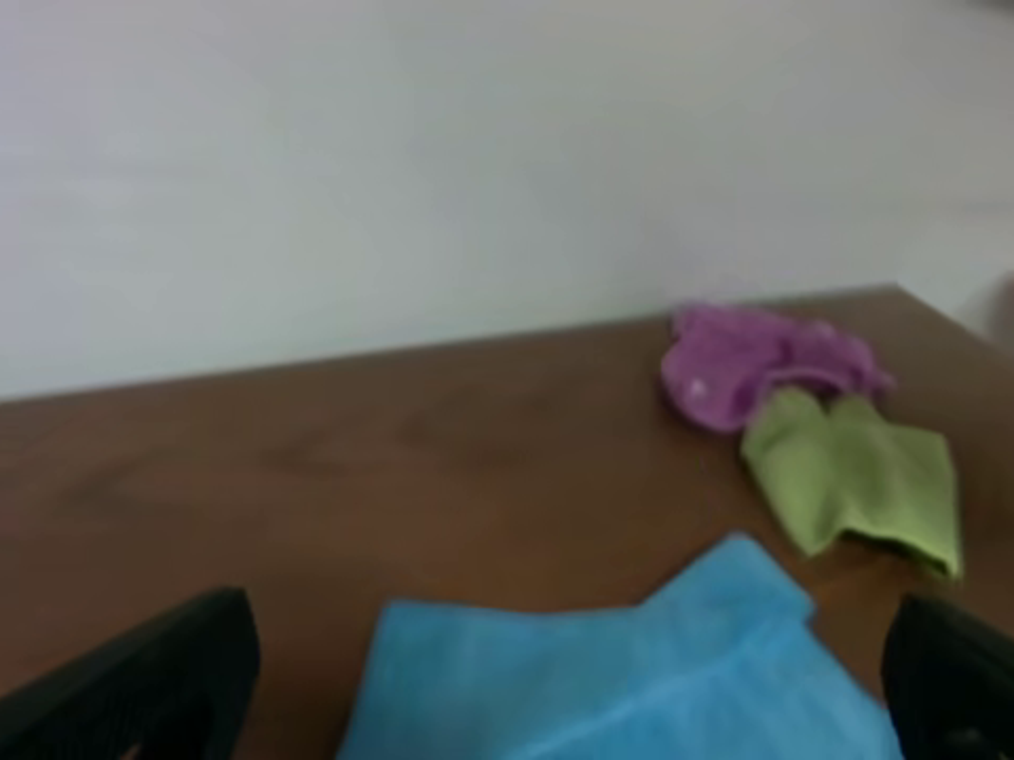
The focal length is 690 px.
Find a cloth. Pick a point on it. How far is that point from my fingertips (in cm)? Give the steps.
Where the fingertips would meet: at (558, 624), depth: about 9.5 cm
Cloth: at (689, 676), depth: about 39.7 cm
Forward = object depth - fingertip depth = 39.7 - 9.5 = 30.2 cm
Right of the fingertips: about 7.3 cm
Down from the fingertips: about 13.8 cm
Straight-line distance = sqrt(forward^2 + right^2 + down^2) = sqrt(30.2^2 + 7.3^2 + 13.8^2) = 34.0 cm
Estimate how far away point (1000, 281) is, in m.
1.141
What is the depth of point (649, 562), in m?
0.463
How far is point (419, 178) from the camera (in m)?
0.540
